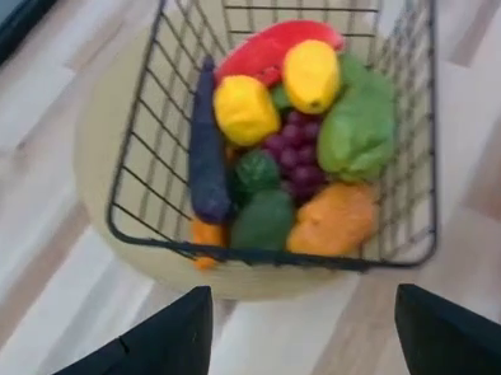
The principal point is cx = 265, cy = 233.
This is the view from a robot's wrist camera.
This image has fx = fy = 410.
how far is the dark purple eggplant from the camera along each axis (x right, y forward, z up)? give three numbers in mm.
[-52, 360, 76]

